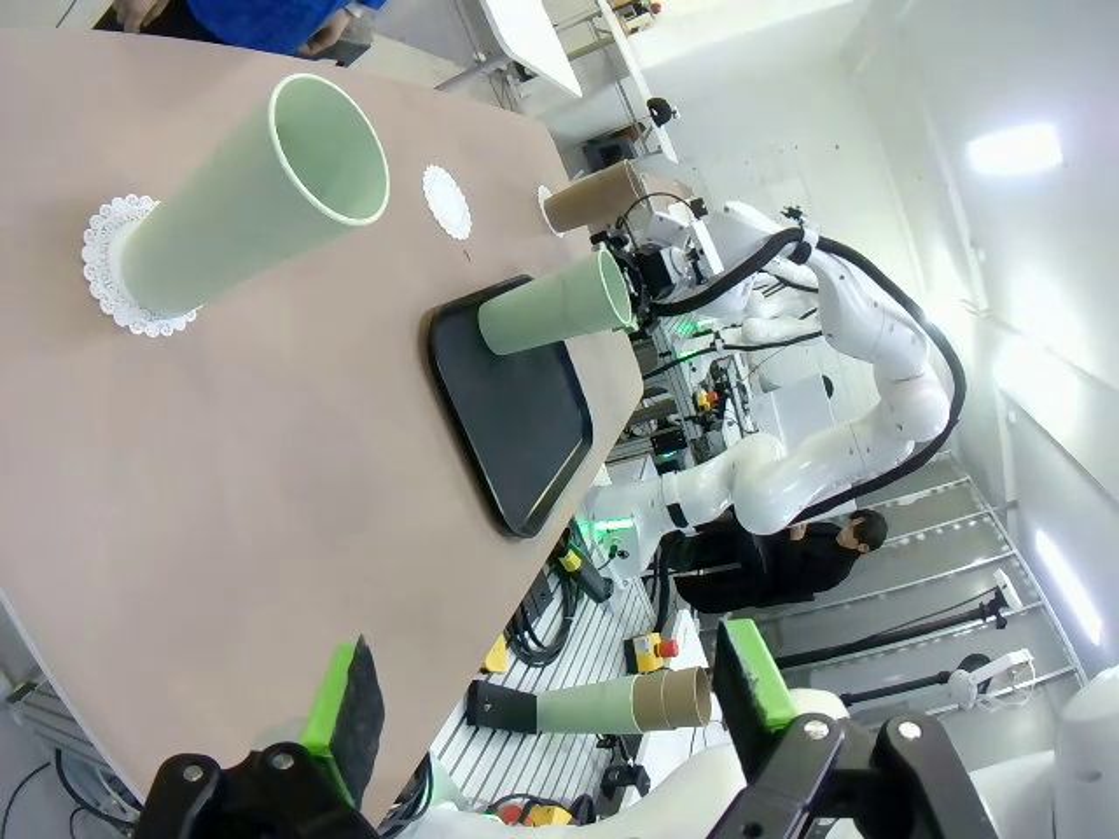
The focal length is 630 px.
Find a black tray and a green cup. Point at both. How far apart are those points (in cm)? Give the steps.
Black tray: at (518, 409), depth ≈ 77.8 cm
Green cup: at (565, 305), depth ≈ 66.3 cm
Difference in the image plane ≈ 12.0 cm
Depth difference = 77.8 - 66.3 = 11.5 cm
Total distance = sqrt(difference in the image plane^2 + depth difference^2) = sqrt(12.0^2 + 11.5^2) = 16.6 cm
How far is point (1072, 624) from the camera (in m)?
2.762
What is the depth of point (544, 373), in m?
0.897
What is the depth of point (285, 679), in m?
0.349
